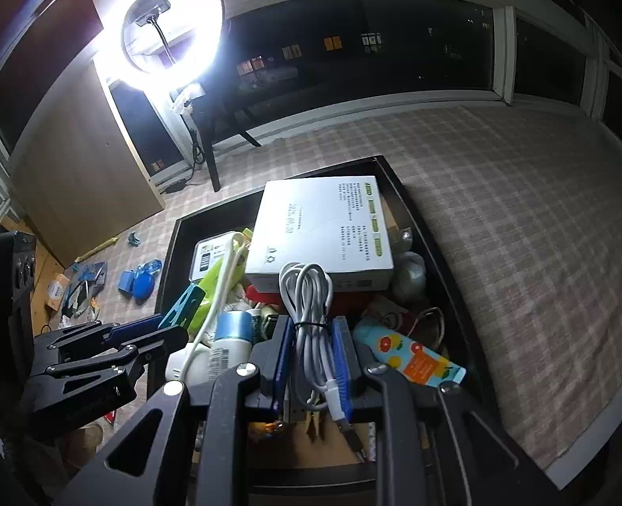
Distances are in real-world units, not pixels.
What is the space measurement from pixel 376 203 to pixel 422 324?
0.121 m

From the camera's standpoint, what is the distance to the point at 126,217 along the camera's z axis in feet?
1.516

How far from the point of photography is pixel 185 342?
0.501ft

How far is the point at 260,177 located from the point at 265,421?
0.418 m

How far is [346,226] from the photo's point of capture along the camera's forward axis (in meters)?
0.212

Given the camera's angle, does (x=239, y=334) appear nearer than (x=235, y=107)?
Yes

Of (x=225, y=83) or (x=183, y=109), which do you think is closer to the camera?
(x=183, y=109)

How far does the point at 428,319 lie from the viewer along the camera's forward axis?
0.658ft

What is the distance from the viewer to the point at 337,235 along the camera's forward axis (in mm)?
207

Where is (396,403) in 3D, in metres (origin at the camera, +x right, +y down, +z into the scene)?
(0.026, 0.045, 0.060)

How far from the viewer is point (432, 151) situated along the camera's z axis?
364 mm

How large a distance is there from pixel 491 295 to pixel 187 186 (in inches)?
23.19

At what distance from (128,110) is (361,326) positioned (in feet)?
2.150

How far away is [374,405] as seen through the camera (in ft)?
0.216

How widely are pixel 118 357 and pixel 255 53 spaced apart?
56.5cm

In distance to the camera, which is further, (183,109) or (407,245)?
(183,109)

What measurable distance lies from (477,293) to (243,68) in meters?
0.583

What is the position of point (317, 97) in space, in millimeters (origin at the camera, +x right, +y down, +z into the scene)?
(15, -365, 493)

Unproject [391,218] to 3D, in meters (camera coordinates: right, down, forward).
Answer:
(0.100, -0.043, 0.289)

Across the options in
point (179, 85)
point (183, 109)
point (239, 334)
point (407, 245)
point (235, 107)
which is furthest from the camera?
point (235, 107)

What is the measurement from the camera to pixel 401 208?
0.258 m

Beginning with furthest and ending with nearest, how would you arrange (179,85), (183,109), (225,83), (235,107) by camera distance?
(235,107) > (225,83) > (183,109) > (179,85)

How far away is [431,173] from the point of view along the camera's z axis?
0.333 m
